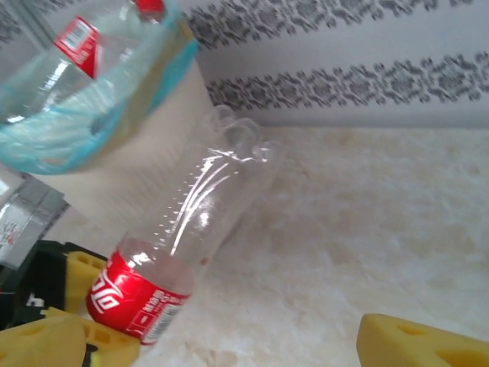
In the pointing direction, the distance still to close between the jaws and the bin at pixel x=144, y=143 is 0.26 metres.
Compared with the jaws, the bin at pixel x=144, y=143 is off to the left.
